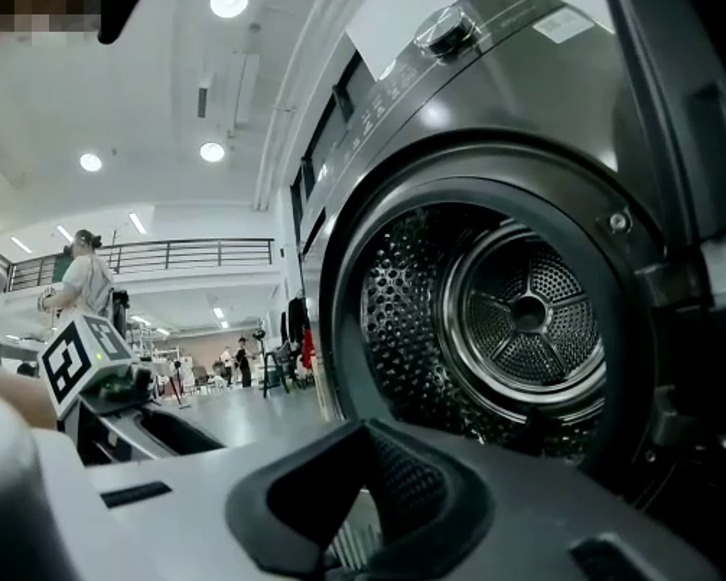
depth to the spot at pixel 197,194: 466 cm
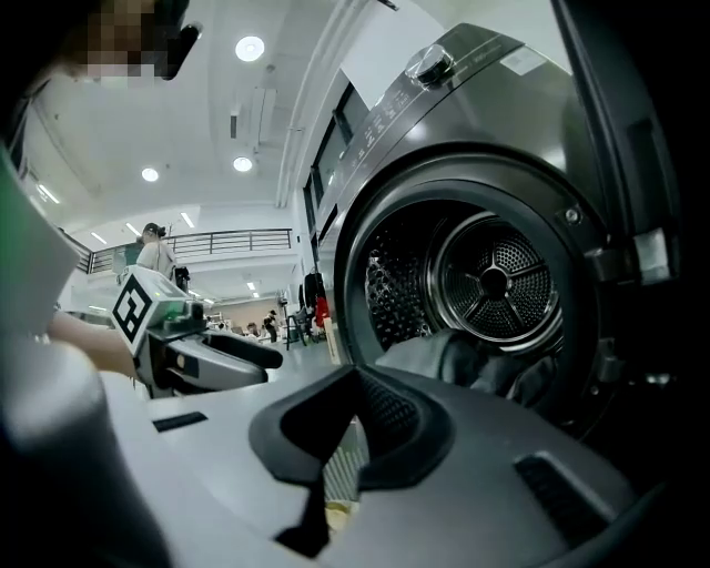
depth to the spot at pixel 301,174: 433 cm
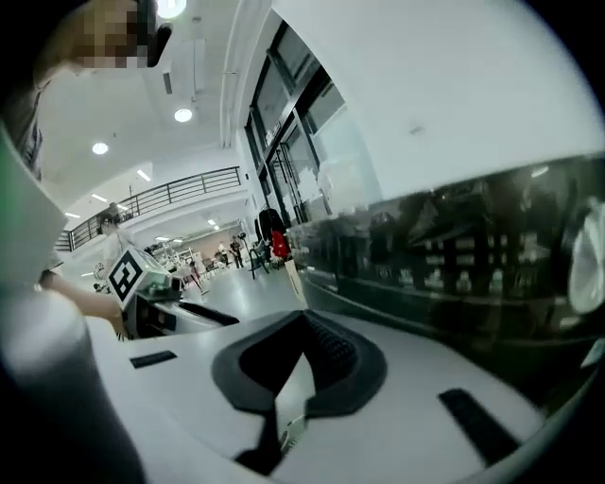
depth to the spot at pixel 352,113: 86 cm
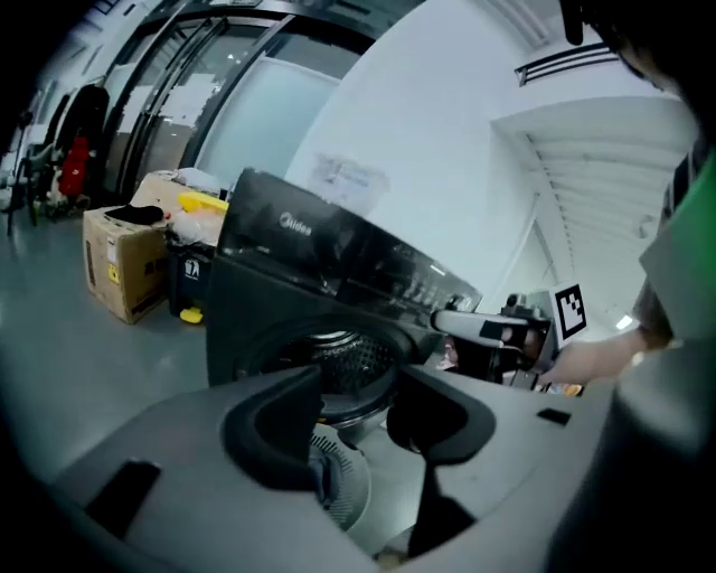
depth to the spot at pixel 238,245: 21 cm
